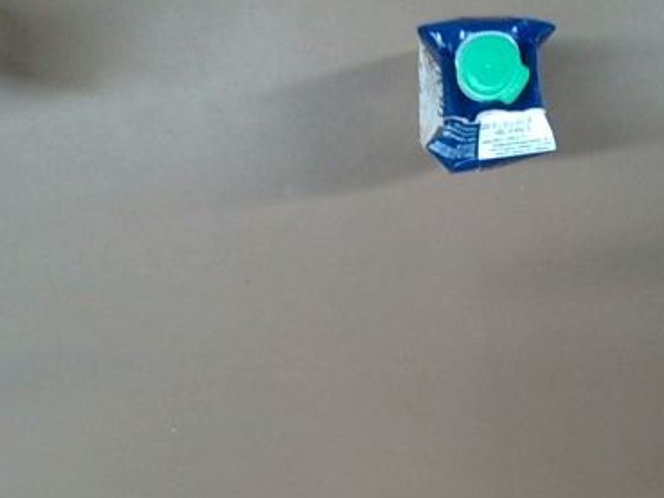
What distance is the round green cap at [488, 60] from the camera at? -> 332mm
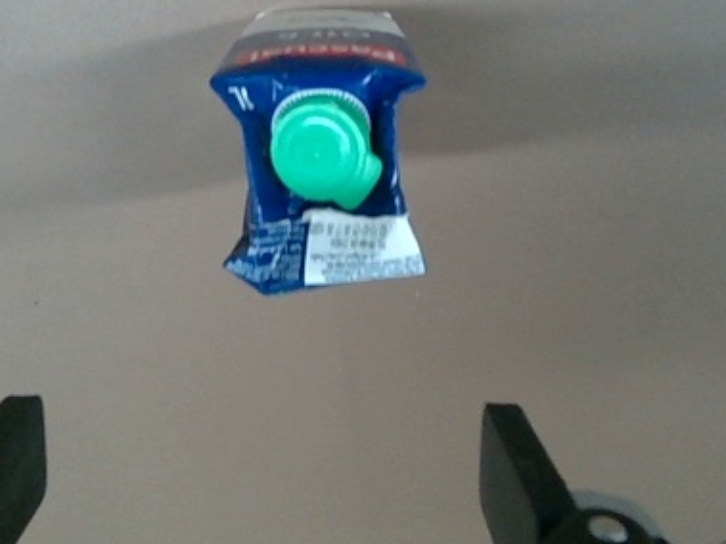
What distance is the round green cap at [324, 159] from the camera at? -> 221mm
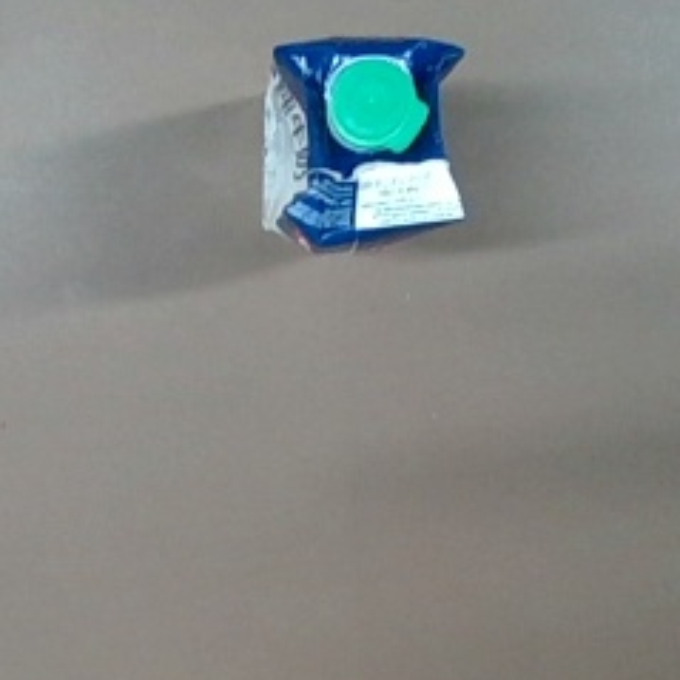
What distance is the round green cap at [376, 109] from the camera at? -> 384mm
